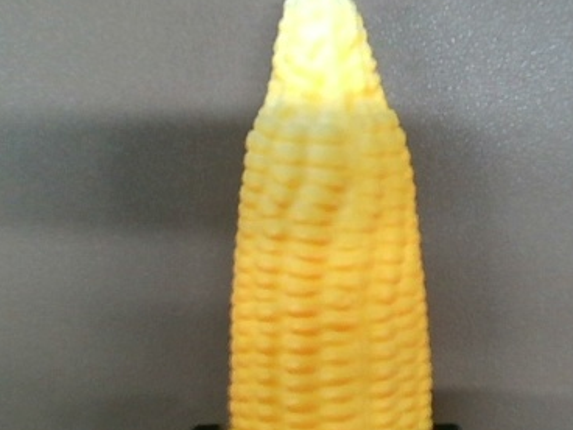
What is the depth value of the corn at [326, 338]? Use a full sentence. The camera is separated from the corn at [326, 338] by 12.7 centimeters.
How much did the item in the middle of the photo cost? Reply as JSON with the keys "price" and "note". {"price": null, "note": "The photo can't show what it cost."}
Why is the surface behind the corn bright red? The surface behind the corn isn't bright red; it's a dull grey.
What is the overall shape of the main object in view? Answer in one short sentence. It is long and rounded, tapering to a narrower end at the top.
Checking: how far is the spot at [271, 2] from my camera right now? Use a full sentence. In camera coordinates, the spot at [271, 2] has a depth of 15.1 centimeters.
